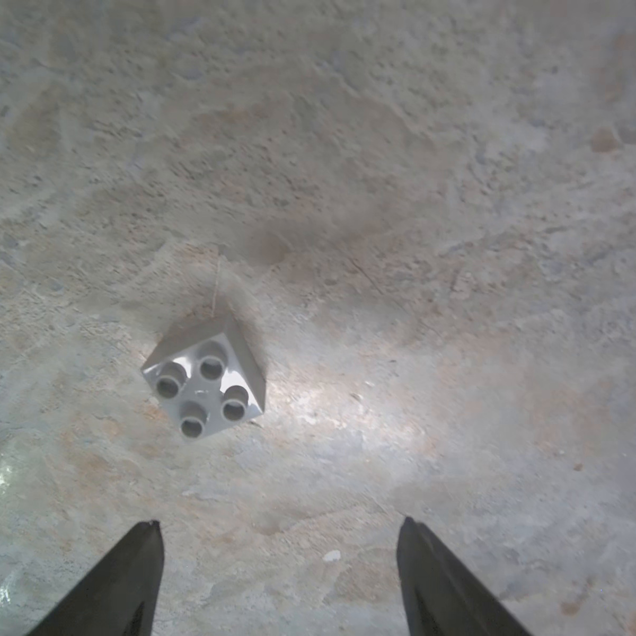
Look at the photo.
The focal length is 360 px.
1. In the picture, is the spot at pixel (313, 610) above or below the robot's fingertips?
Below.
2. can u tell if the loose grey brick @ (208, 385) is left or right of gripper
Left.
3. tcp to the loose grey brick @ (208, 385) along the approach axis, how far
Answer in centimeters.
3.4 cm.
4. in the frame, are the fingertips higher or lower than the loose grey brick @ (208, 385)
Lower.
